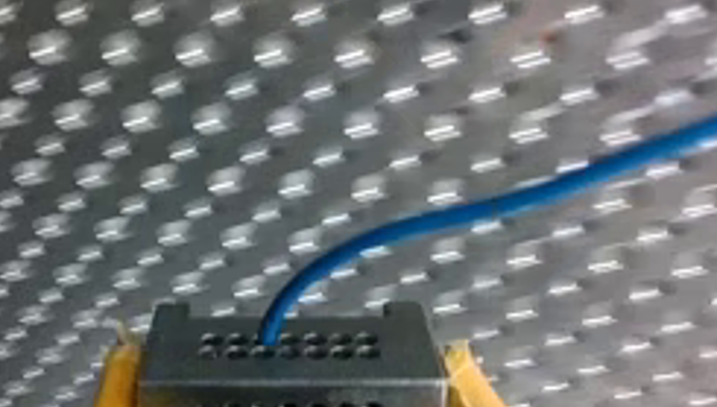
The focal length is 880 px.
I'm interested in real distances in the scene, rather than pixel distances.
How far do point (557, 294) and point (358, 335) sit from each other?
12.3 cm

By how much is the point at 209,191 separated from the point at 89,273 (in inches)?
2.29

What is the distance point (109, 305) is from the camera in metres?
0.281

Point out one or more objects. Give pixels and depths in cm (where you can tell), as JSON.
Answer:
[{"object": "grey perforated end block", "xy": [279, 361], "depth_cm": 13.0}, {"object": "blue cable", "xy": [586, 177]}]

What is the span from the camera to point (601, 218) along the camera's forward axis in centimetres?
23.0

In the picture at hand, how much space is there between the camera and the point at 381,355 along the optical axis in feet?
0.435

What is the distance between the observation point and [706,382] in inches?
10.17

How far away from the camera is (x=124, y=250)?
10.40 inches

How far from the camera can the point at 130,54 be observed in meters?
0.221

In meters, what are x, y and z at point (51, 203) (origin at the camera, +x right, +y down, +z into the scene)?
(-0.092, 0.000, 0.257)

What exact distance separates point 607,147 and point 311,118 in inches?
2.81

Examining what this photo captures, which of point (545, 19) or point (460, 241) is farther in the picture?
point (460, 241)

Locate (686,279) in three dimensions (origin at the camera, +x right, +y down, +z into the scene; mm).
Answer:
(84, 20, 237)

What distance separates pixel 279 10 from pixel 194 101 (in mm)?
36

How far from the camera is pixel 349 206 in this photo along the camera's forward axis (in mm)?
240

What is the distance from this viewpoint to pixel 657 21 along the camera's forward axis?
7.75 inches

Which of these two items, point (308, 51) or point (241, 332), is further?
point (308, 51)
